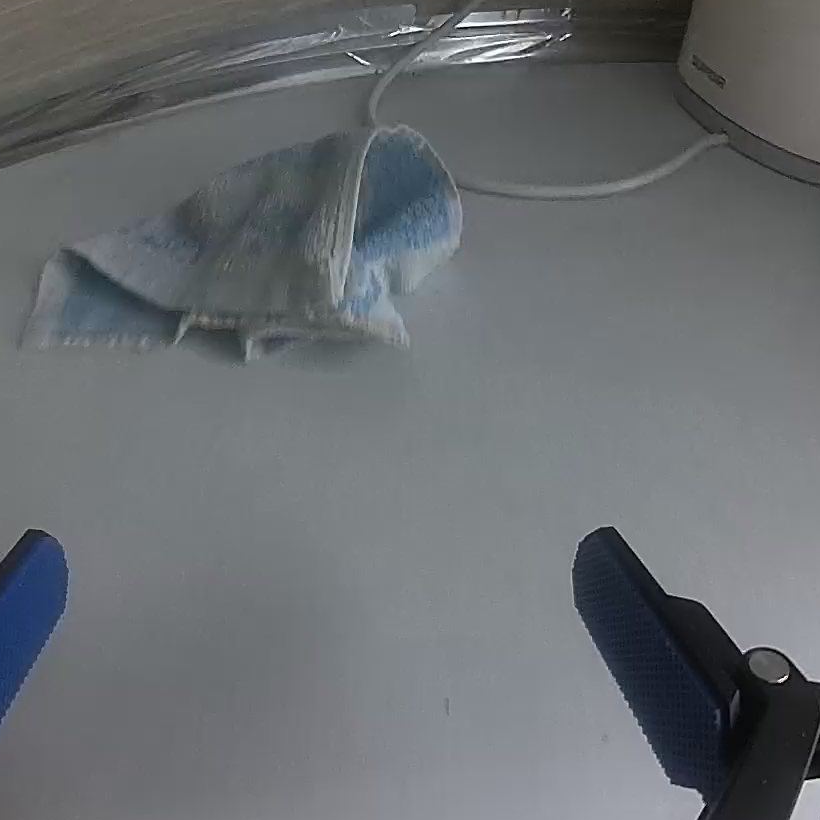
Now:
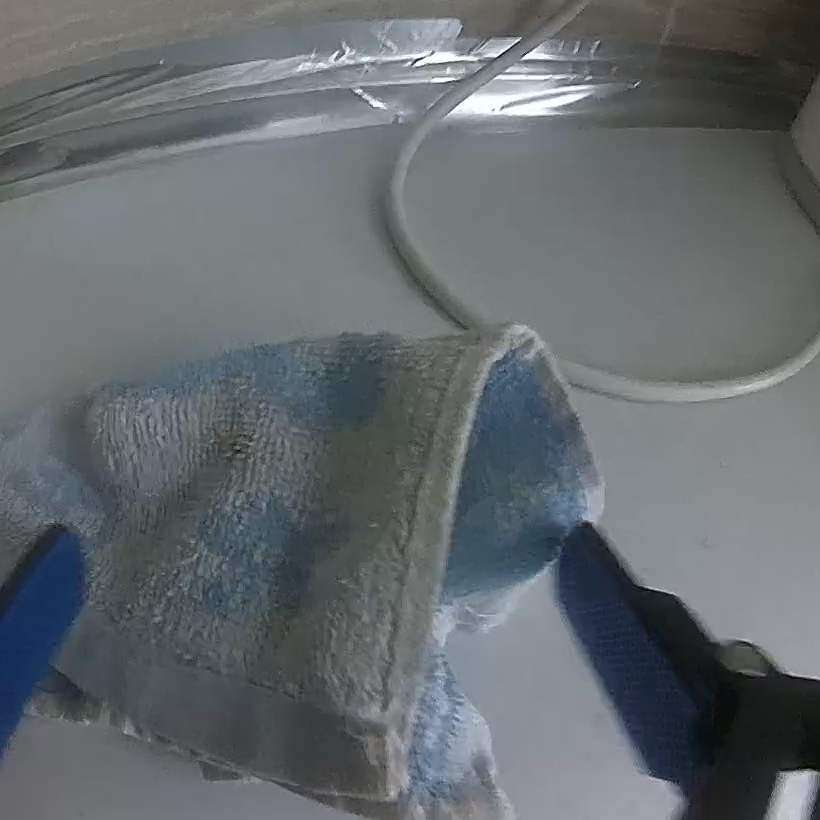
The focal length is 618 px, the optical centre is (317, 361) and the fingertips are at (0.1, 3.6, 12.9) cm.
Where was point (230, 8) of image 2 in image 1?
[265, 6]
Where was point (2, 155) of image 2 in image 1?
[121, 102]
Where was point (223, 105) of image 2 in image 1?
[264, 67]
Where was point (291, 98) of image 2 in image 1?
[306, 61]
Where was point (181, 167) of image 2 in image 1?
[237, 104]
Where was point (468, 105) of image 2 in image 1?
[425, 57]
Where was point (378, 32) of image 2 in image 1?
[361, 17]
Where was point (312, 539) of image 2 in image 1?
[303, 215]
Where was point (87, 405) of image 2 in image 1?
[189, 201]
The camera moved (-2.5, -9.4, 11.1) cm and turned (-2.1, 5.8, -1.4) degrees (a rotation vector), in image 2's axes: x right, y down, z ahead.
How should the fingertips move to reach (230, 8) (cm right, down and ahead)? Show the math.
Same point in image 1: (265, 6)
Lens distortion: too large to triangulate
Depth ≈ 19.6 cm
Right of the camera ≈ -3.2 cm
Down from the camera ≈ -12.8 cm
Offset = (right, down, depth) − fingertips = (-3.2, -12.8, 19.6) − (0.1, 3.6, 12.9) = (-3.3, -16.4, 6.7) cm
Would closing now pinch that exact spot? no
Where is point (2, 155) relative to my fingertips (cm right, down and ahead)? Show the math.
Same point in image 1: (121, 102)
Lens distortion: too large to triangulate
Depth ≈ 20.9 cm
Right of the camera ≈ -12.3 cm
Down from the camera ≈ -8.1 cm
Offset = (right, down, depth) − fingertips = (-12.3, -8.1, 20.9) − (0.1, 3.6, 12.9) = (-12.4, -11.7, 8.0) cm
Would closing now pinch that exact spot? no
